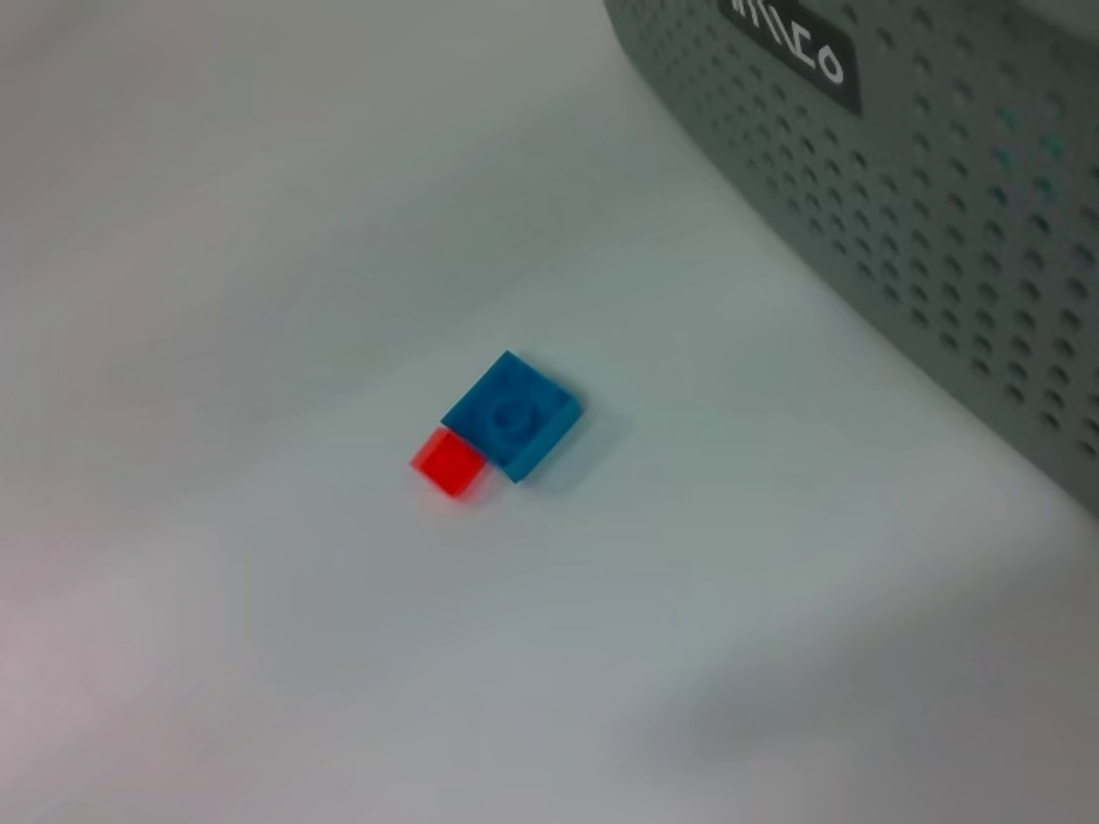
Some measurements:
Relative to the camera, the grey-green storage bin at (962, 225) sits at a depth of 21.9cm.
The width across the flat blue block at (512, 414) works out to 3.4cm.
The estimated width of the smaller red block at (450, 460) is 1.9cm.
